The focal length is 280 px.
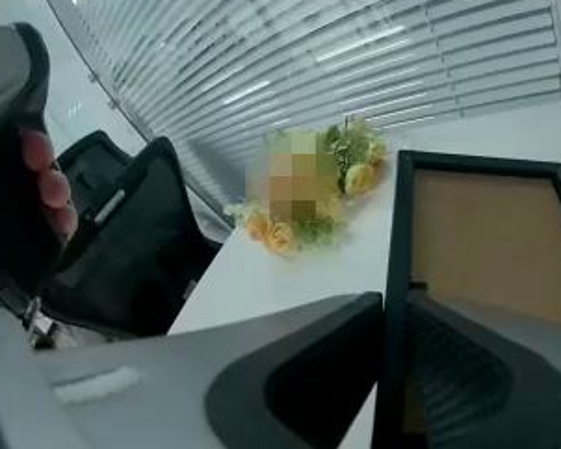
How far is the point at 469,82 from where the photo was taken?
0.939 ft

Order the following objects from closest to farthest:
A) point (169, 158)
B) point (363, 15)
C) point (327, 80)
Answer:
point (363, 15)
point (327, 80)
point (169, 158)

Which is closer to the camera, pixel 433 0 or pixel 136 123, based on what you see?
pixel 433 0

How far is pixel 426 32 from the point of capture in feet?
0.883

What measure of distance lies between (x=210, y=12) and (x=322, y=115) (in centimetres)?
28.4

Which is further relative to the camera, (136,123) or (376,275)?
(136,123)

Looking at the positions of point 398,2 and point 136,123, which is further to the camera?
point 136,123

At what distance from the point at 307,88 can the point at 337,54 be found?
96 millimetres

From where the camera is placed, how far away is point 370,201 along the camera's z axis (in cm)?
33.6

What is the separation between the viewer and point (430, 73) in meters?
0.312

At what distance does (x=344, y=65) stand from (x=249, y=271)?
13.32 inches

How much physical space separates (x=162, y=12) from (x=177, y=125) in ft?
1.152

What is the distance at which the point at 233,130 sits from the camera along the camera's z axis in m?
0.698

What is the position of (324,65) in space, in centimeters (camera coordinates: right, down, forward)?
(5.6, -25.3, 40.6)

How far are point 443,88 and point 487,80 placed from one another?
0.220 feet

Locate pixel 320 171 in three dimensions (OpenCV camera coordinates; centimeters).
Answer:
(5.0, -6.9, 36.8)

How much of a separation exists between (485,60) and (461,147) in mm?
129

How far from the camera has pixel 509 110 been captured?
277 mm

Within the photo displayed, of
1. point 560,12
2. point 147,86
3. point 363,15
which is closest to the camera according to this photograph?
point 560,12

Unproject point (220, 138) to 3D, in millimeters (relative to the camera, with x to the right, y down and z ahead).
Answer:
(-167, -220, 756)

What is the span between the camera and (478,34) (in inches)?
9.03

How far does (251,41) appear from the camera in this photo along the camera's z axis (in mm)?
446

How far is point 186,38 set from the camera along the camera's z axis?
52.4cm
